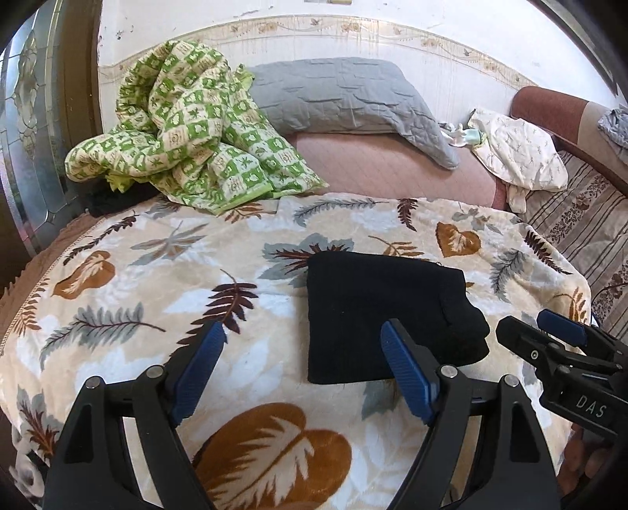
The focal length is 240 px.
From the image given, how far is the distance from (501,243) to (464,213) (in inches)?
5.60

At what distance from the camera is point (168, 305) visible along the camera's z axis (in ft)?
0.86

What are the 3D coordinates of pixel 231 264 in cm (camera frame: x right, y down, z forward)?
(-10.4, 1.1, 34.7)

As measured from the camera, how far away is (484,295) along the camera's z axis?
11.89 inches

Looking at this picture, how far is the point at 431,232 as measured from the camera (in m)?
0.44

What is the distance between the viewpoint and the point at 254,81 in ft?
1.89

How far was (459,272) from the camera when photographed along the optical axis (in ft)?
0.87

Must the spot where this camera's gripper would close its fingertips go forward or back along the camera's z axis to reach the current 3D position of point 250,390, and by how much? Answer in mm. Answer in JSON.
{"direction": "forward", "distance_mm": 68}

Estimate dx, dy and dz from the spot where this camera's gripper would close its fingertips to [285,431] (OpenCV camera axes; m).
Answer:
(-0.014, 0.114, 0.036)

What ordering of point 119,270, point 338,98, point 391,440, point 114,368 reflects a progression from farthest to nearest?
point 338,98, point 119,270, point 114,368, point 391,440

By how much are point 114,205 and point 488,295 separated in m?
0.82

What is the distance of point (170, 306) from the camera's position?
26.2 cm

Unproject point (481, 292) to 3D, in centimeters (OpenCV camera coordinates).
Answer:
(29.2, 5.7, 31.0)

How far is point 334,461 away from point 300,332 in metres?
0.14

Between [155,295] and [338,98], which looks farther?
[338,98]

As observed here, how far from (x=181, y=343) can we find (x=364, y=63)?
2.700 feet

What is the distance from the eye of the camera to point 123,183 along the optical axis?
1.461ft

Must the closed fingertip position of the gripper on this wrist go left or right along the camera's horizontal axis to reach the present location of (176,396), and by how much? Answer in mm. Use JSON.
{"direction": "left", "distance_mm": 41}

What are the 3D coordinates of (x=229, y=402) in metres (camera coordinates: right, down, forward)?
(-0.066, 0.134, 0.186)

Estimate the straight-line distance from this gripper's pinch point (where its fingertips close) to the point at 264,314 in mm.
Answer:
155

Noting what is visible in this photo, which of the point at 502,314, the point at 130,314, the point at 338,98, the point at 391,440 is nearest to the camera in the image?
the point at 391,440

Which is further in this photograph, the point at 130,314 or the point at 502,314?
the point at 502,314

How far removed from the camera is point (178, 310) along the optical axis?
0.26 m

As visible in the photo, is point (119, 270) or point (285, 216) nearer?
point (119, 270)

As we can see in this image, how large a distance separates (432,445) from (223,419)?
190 millimetres

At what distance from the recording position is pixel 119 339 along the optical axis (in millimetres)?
213

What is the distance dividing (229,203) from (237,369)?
13.30 inches
